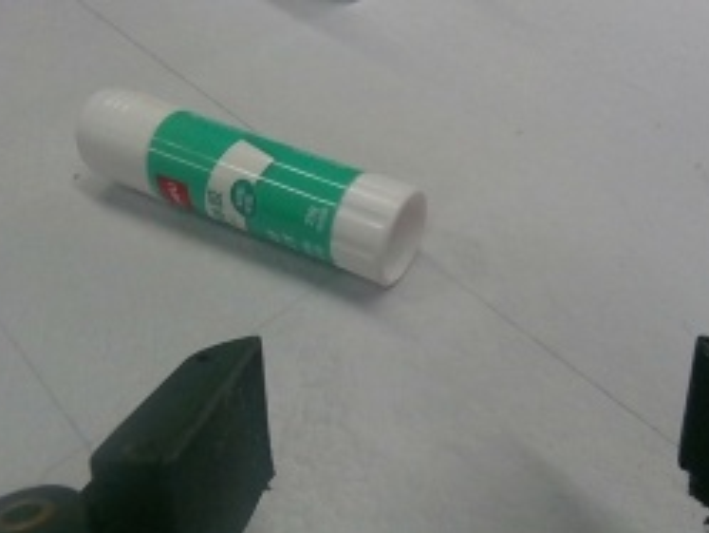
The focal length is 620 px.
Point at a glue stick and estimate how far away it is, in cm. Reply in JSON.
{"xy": [343, 215], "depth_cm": 14.6}
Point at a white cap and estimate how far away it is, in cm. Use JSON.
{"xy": [382, 209], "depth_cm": 14.5}
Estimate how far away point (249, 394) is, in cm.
8.7
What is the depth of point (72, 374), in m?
0.147
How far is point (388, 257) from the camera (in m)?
0.150
